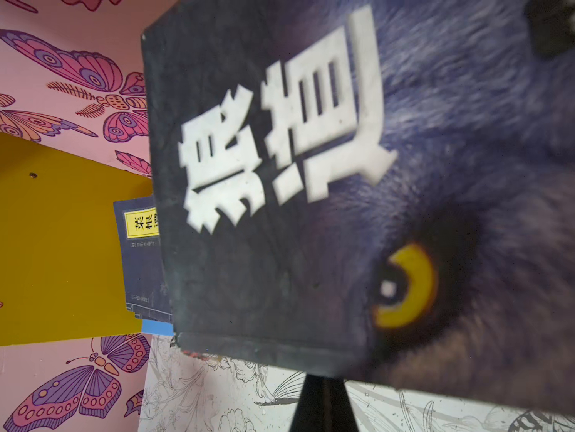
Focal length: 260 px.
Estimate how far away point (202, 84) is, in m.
0.107
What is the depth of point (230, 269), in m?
0.102
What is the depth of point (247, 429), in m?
0.390
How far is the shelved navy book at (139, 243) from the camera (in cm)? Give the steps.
True size ≈ 13.4 cm
Opposite edges: (133, 199), (150, 319)
Size in the image = √((150 − 133)² + (319 − 199)²) = 121 px
Distance from the camera = focal length × true size / size in the image = 260 × 13.4 / 121 = 28.8 cm
